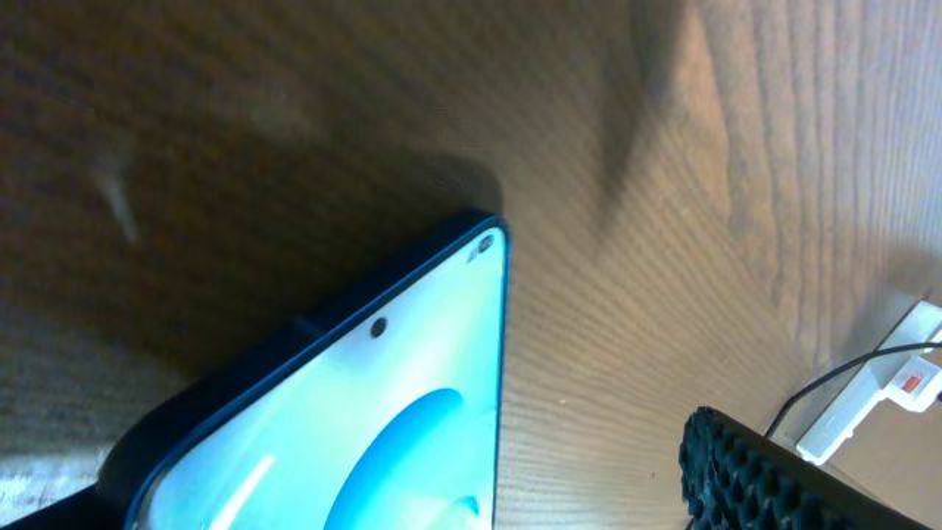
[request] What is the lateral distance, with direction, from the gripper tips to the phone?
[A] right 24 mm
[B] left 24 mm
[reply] [B] left 24 mm
